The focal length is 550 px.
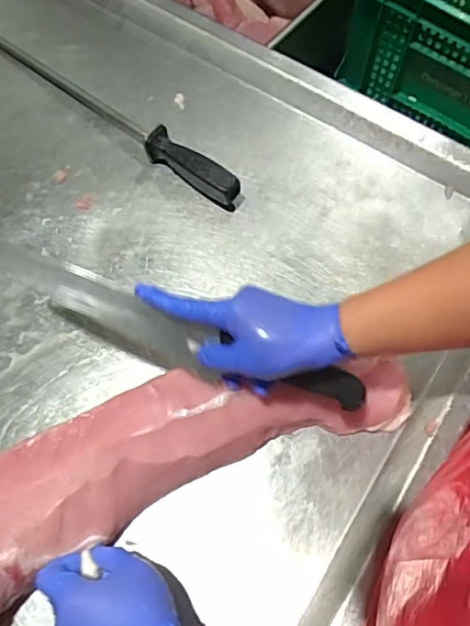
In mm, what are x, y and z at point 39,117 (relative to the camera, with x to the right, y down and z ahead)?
(-233, -234, 688)

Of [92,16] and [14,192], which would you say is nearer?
[14,192]

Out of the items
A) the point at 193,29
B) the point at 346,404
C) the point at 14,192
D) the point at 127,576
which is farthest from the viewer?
the point at 193,29

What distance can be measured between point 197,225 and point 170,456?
0.917ft

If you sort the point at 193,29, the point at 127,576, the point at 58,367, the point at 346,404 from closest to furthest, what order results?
the point at 127,576, the point at 346,404, the point at 58,367, the point at 193,29

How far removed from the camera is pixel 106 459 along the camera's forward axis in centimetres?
47.3

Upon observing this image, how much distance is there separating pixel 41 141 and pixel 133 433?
38.8 centimetres

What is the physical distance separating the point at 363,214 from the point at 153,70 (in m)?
0.33

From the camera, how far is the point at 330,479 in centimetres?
52.1

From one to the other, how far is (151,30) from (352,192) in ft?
1.11

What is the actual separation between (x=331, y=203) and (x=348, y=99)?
0.14 metres

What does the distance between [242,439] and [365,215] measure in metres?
0.31

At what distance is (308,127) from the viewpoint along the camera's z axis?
0.69 meters

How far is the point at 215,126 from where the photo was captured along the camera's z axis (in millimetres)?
686

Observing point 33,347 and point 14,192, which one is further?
point 14,192

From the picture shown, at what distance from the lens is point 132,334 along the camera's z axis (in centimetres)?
49.1

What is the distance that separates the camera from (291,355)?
0.43m

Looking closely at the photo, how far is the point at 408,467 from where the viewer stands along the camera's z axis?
0.51 m

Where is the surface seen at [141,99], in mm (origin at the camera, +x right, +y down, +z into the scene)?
(-114, -263, 703)

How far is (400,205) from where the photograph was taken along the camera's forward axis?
640 mm

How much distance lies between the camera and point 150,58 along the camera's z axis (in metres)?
0.73

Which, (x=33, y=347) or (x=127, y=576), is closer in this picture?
(x=127, y=576)

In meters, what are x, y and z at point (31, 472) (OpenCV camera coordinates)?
(-0.173, 0.137, 0.468)
